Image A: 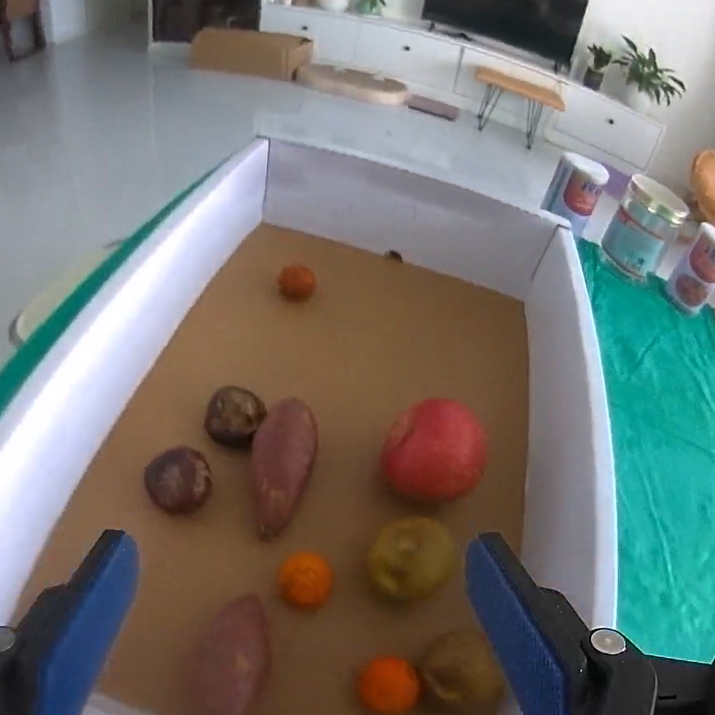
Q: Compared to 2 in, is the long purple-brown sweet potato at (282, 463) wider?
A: No.
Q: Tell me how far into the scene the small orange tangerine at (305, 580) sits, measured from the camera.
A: Roughly 10.2 in from the viewpoint.
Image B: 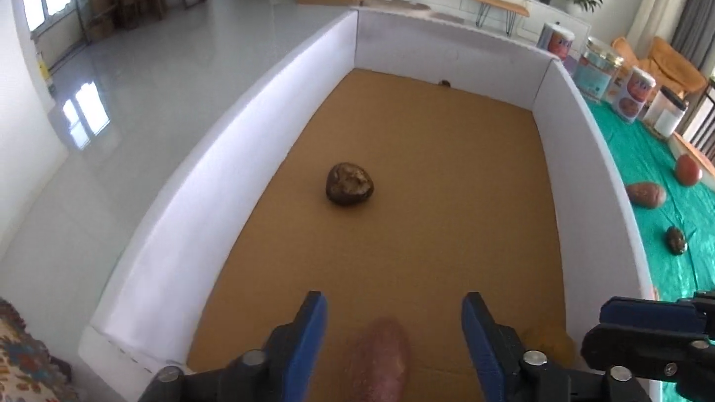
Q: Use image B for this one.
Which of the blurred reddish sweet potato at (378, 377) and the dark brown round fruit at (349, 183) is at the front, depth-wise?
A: The blurred reddish sweet potato is nearer.
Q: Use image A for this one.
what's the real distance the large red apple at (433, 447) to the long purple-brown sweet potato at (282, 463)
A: Around 3.5 in.
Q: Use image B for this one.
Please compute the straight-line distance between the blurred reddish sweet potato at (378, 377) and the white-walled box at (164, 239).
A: Straight line: 5.7 in.
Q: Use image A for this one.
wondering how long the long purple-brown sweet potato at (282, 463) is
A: Looks like 3.4 in.
